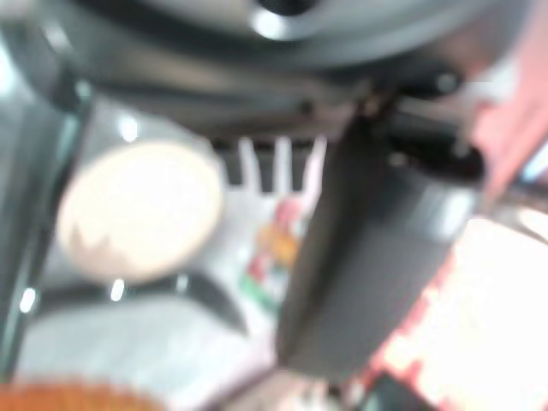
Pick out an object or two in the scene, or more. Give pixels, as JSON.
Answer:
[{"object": "plate", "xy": [140, 209]}]

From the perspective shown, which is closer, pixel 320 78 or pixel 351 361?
pixel 320 78

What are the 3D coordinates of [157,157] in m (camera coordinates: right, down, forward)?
(-0.137, -0.063, 0.274)

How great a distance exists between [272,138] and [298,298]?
5.1 centimetres

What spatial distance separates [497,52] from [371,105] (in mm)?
24

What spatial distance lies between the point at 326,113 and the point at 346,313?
0.171 feet

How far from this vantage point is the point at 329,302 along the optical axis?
69mm

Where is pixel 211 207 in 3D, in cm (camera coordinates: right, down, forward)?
(-10.3, -1.4, 35.7)

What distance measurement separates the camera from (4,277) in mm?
216

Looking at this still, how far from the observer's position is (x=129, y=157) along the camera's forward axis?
0.827ft

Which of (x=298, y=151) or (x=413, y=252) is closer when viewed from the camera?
(x=413, y=252)

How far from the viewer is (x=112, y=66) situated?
0.142 ft

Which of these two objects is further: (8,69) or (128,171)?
(128,171)

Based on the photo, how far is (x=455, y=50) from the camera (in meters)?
0.042

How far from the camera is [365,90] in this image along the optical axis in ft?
0.161

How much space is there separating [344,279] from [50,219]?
275mm

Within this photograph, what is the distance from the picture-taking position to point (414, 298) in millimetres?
61

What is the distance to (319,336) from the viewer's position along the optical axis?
8.1 centimetres
